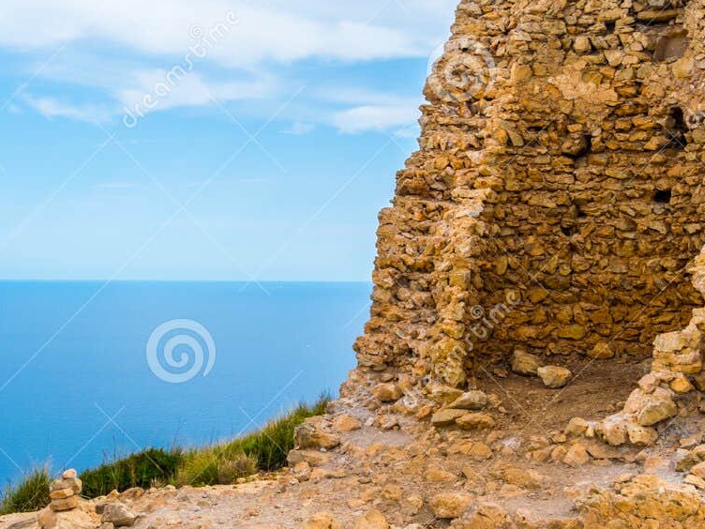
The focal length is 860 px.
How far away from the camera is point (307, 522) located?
583 cm

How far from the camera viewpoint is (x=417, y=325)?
783cm

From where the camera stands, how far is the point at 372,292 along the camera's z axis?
809 cm

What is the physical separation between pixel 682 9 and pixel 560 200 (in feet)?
6.20

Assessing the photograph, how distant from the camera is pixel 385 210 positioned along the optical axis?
823 cm

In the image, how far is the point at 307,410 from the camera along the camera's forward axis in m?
11.8

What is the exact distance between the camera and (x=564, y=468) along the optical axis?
20.0ft

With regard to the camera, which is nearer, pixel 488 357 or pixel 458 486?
pixel 458 486

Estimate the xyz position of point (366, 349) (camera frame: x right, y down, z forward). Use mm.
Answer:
(123, 796, 8131)

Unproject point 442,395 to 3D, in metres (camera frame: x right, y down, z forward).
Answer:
(0.73, 1.07, 7.10)

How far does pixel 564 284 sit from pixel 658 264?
80cm

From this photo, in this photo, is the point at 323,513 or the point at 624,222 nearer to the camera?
the point at 323,513

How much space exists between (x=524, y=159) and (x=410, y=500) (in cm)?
317

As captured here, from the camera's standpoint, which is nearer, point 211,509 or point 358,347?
point 211,509

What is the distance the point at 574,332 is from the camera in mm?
7709

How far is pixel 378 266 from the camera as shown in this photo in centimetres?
815

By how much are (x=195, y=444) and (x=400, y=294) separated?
3.83 meters

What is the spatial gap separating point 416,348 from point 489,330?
26.1 inches

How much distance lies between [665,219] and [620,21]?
1.78 metres

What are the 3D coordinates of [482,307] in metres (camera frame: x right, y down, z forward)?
(1.12, 0.37, 7.52)

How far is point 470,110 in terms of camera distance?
7.88 metres
